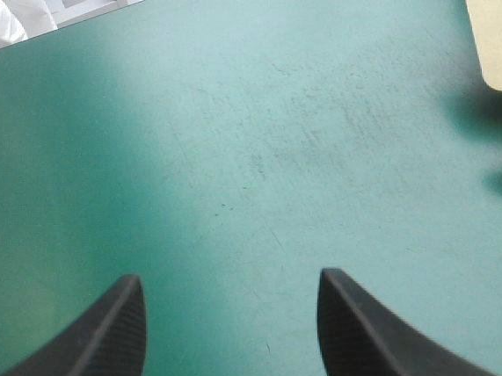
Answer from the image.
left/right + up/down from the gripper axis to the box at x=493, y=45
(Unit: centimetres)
right 26.5, then up 5.2
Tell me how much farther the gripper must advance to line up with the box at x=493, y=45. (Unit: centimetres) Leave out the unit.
35.2
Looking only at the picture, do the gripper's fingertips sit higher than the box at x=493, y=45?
no
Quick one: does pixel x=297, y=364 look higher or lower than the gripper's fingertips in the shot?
lower
